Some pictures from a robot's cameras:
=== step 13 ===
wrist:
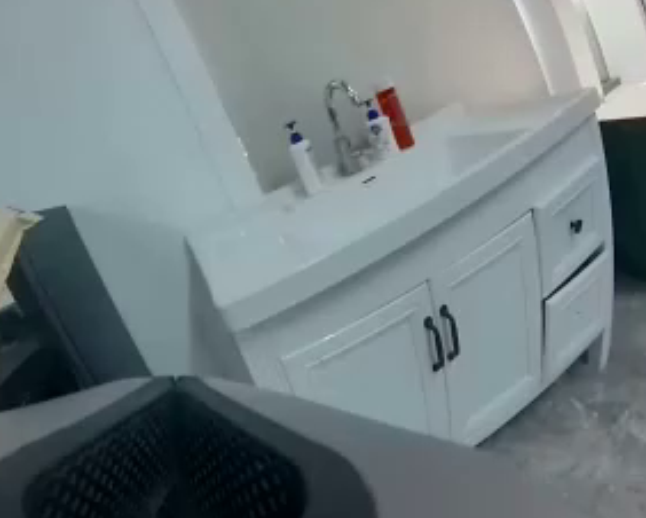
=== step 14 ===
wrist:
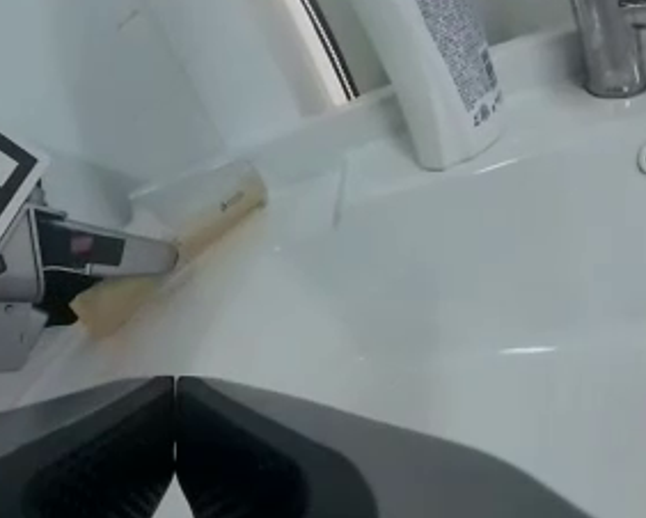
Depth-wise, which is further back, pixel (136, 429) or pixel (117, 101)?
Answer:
pixel (117, 101)
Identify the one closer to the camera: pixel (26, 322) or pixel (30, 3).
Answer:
pixel (26, 322)
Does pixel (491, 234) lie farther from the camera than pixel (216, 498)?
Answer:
yep
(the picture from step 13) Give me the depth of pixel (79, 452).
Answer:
~58 mm
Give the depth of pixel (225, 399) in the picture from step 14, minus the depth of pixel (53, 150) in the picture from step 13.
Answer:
-605 mm
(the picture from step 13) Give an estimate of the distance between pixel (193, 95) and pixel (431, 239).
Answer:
~685 mm
